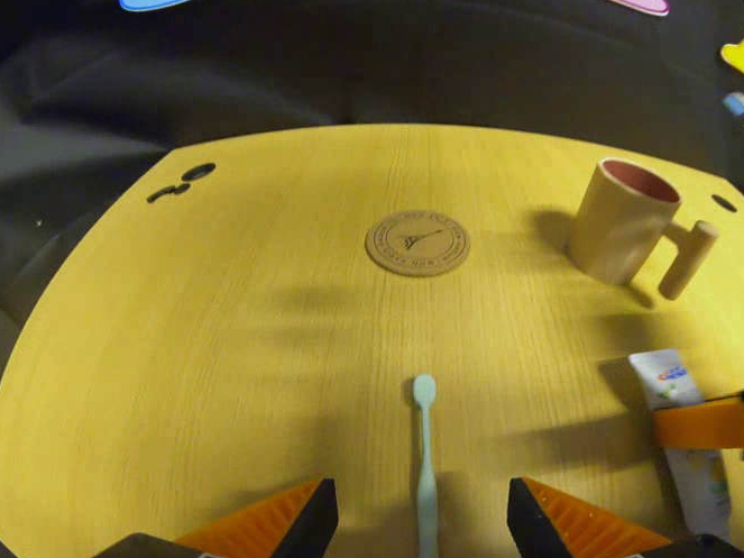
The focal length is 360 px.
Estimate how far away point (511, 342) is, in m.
0.250
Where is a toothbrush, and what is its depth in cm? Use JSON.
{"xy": [423, 385], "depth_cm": 22.0}
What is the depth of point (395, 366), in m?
0.233
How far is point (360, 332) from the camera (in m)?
0.249
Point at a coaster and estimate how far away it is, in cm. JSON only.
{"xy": [419, 243], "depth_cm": 31.0}
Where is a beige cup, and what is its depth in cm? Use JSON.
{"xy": [628, 209], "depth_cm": 22.5}
